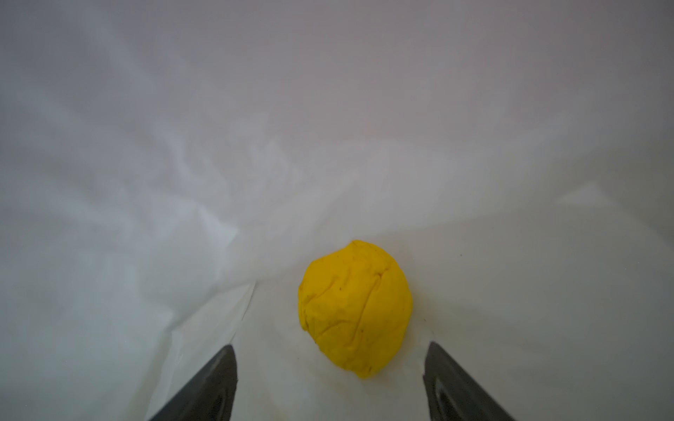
Q: If this photo were flipped top to bottom, which half would the part of the thin translucent white plastic bag at (x=450, y=133) appear in, right or left?
A: right
Q: To move the thin translucent white plastic bag at (x=450, y=133) away from the middle of the image, do I slide it right or left?
A: right
